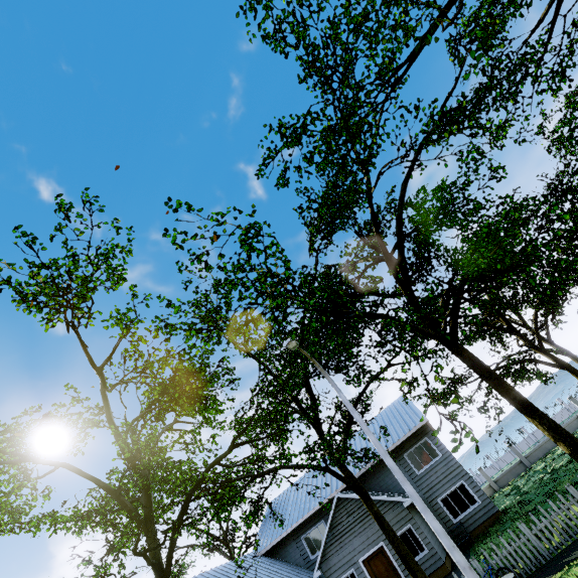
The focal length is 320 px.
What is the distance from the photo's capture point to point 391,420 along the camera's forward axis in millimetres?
24270

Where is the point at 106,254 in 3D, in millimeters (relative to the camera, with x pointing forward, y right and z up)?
(10289, -5645, 1051)

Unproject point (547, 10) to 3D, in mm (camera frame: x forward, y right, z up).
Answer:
(7016, 5599, 5994)

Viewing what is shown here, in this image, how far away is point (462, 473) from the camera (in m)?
19.0

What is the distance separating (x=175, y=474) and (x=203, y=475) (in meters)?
1.17

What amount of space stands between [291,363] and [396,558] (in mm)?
12876

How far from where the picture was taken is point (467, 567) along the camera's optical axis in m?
7.52

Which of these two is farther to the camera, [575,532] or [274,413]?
[274,413]

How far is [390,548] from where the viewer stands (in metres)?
16.6

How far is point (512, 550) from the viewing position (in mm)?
9914

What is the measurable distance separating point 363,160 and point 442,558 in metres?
19.5

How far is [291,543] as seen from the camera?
21.4 metres

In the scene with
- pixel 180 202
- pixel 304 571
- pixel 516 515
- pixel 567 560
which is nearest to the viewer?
pixel 180 202

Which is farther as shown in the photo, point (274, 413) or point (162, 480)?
point (274, 413)

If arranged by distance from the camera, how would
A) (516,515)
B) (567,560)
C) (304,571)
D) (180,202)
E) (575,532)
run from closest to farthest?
(180,202)
(567,560)
(575,532)
(516,515)
(304,571)

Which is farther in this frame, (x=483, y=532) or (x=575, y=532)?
(x=483, y=532)

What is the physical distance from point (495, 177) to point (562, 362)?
1010cm

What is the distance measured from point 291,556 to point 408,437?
1127 centimetres

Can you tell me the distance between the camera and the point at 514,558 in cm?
1086

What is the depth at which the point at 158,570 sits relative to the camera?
470 inches

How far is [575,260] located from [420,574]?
12761 millimetres

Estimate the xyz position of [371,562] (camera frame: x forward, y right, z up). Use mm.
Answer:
(16720, 4496, -14872)

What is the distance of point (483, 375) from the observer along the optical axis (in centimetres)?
998
